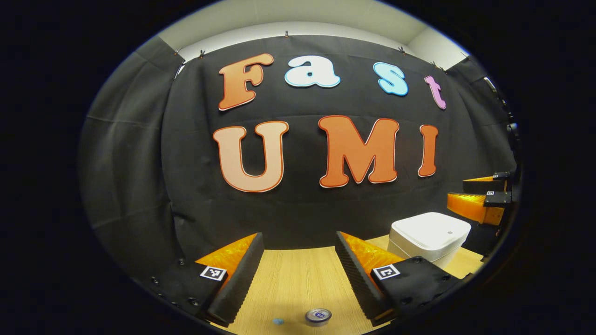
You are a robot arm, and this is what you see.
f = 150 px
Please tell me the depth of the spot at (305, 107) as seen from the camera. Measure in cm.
55.1 centimeters
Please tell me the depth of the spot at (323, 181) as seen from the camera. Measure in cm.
57.4 centimeters
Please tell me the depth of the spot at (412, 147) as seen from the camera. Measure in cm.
55.5 centimeters
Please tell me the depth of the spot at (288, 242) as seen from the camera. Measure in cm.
61.2 centimeters
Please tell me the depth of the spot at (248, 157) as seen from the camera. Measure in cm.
58.0 centimeters
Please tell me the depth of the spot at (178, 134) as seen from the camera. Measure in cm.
49.8 centimeters
